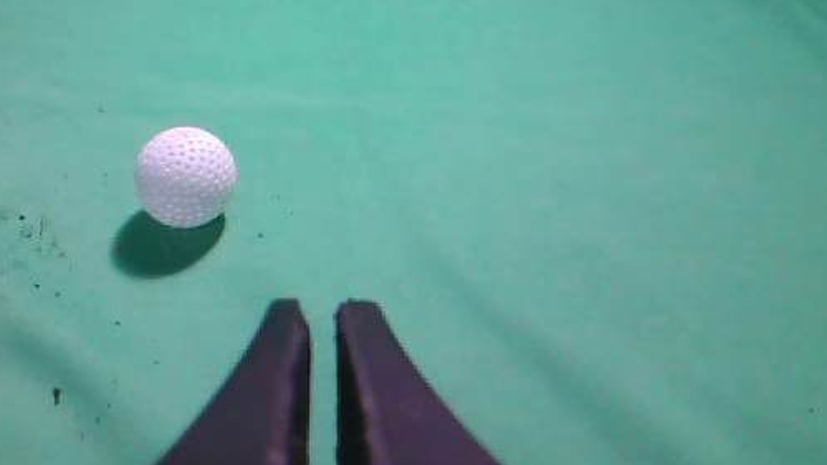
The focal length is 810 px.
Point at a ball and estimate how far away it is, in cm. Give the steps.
Position in the image: (189, 177)
Edges: (164, 224), (204, 131)
Apparent span = √((204 - 164)² + (224 - 131)²) = 101 px
Physical span ≈ 3.9 cm
Distance = focal length × physical span / apparent span = 810 × 3.9 / 101 = 31.3 cm
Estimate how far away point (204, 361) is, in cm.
27.6
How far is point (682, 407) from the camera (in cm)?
25.5
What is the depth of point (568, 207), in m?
0.328
